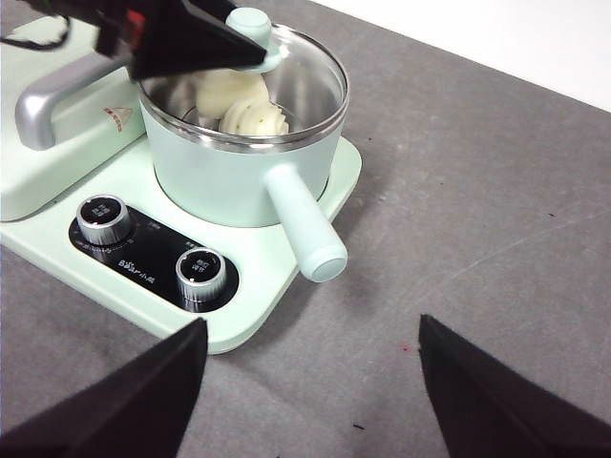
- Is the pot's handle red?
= No, the pot's handle is pale green.
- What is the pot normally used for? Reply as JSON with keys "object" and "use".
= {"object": "pot", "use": "cooking food"}
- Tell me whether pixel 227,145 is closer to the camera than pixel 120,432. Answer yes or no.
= no
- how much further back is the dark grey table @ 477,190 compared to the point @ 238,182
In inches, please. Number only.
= 7.8
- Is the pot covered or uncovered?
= The pot is uncovered.
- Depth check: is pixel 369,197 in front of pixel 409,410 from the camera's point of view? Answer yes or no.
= no
